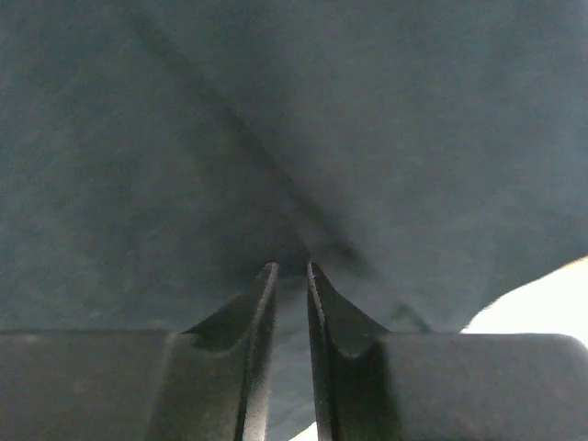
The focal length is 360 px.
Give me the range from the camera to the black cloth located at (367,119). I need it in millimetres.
The camera is 127 millimetres from the black cloth located at (367,119).
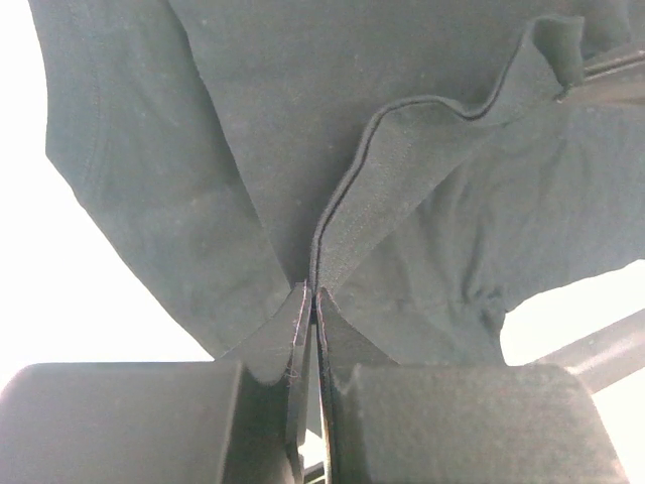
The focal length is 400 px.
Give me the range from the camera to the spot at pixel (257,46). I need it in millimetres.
The camera is 202 millimetres from the spot at pixel (257,46).
